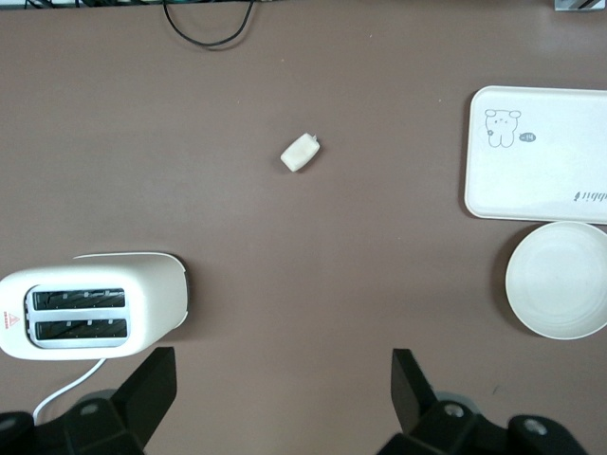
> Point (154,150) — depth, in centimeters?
Maybe 64.1 cm.
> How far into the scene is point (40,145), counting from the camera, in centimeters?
64.6 cm, roughly.
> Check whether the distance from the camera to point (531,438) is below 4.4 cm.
no
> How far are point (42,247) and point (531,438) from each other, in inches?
That's roughly 30.4 in.
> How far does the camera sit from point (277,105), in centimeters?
About 63.2 cm from the camera.
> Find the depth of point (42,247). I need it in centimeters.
It's about 65.3 cm away.
